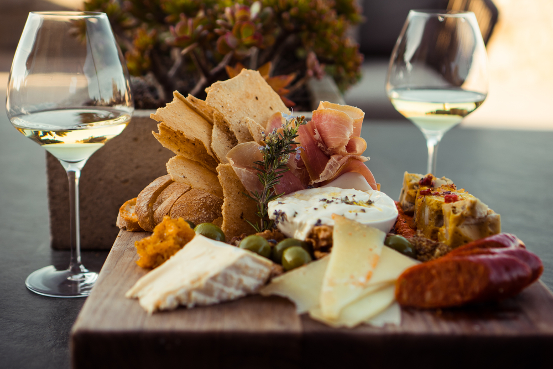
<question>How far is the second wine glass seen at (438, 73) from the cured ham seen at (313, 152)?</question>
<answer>The distance is about 0.182 meters.</answer>
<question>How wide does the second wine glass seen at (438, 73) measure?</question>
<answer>I'd put it at 0.091 meters.</answer>
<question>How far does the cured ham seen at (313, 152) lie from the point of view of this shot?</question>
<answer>0.645 meters from the camera.</answer>
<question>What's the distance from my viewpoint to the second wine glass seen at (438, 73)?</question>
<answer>About 0.756 meters.</answer>
